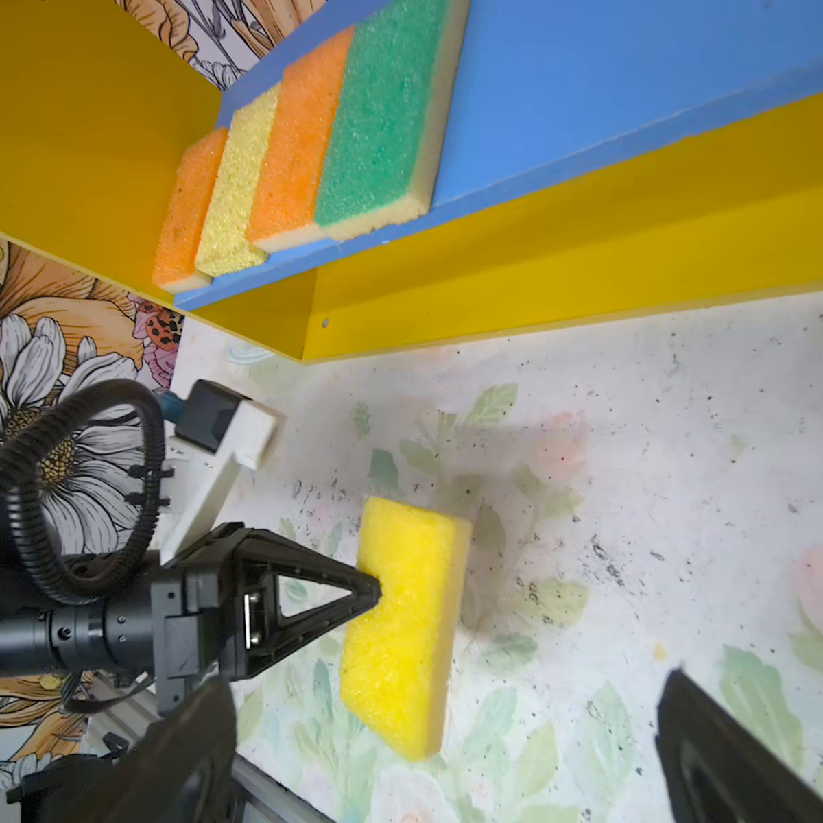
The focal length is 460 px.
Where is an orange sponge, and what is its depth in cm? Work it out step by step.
Position in the image: (282, 227)
Edge pixels: (284, 249), (310, 52)
Span in the image = √((310 - 284)² + (249 - 52)²) = 199 px
Physical span ≈ 11.9 cm
Depth = focal length × physical span / span in the image = 460 × 11.9 / 199 = 27.5 cm
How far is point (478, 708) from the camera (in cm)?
31.0
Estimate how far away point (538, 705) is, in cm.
28.7
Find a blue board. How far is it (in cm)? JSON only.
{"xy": [588, 81], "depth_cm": 18.2}
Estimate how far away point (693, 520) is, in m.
0.257
